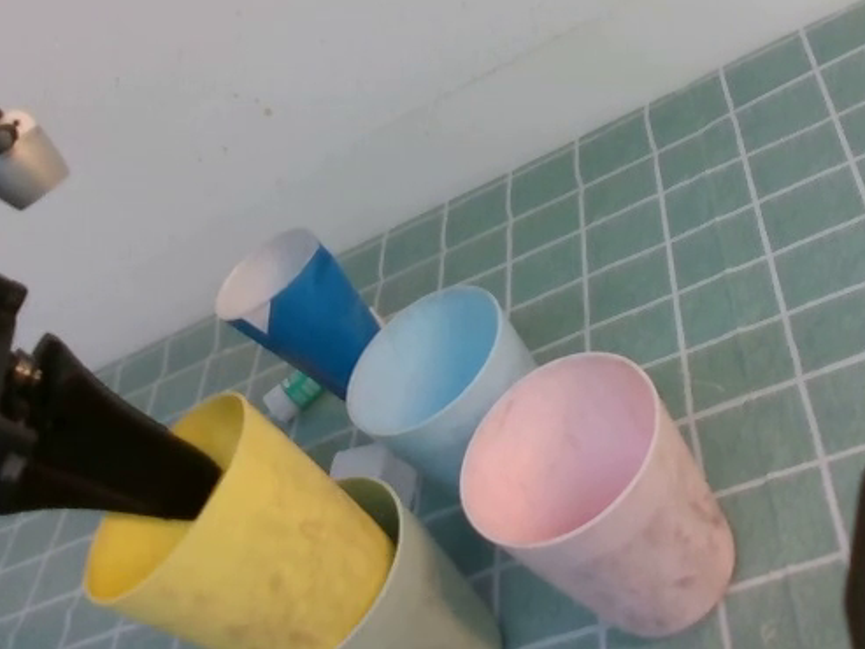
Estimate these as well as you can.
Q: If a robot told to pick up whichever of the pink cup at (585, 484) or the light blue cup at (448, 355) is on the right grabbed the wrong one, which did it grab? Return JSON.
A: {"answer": "the light blue cup"}
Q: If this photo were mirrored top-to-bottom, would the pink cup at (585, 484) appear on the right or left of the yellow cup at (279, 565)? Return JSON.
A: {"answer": "right"}
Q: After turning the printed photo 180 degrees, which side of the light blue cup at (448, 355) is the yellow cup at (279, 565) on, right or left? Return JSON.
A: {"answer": "right"}
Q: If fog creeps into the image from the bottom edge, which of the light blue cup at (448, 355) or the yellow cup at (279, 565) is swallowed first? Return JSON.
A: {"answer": "the yellow cup"}
